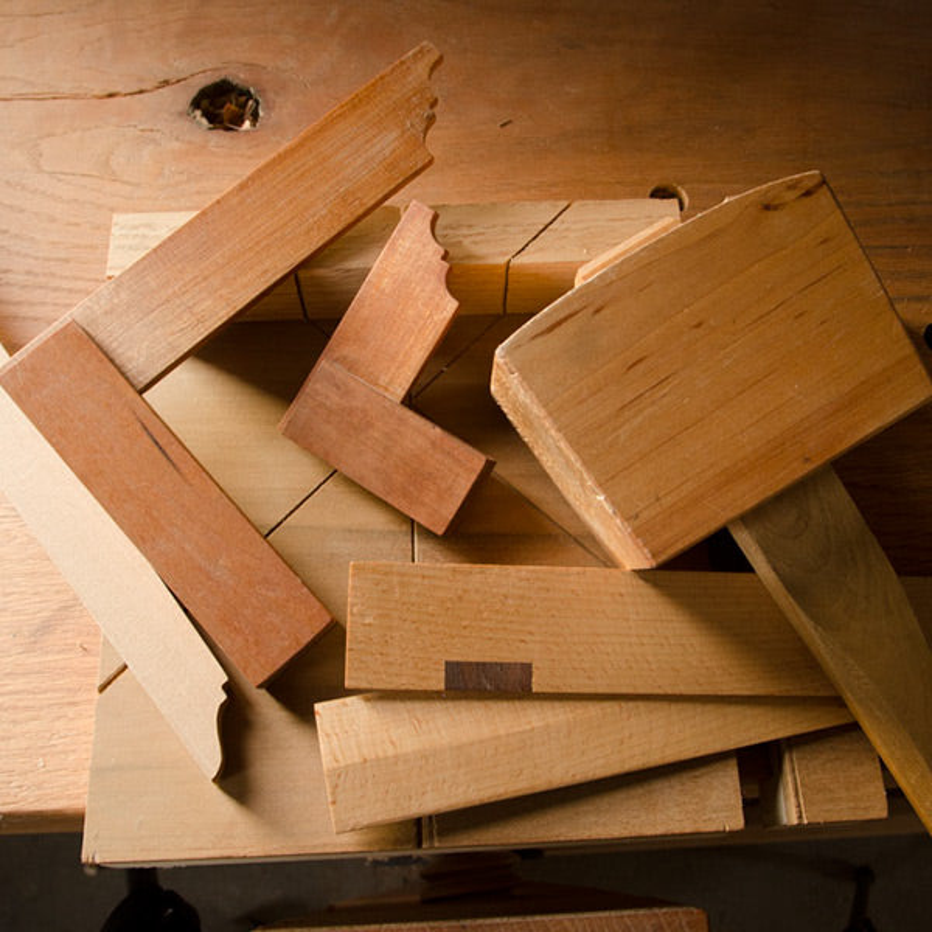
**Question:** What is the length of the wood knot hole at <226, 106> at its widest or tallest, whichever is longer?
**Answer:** 0.038 m

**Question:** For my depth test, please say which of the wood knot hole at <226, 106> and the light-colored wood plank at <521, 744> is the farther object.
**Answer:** the wood knot hole

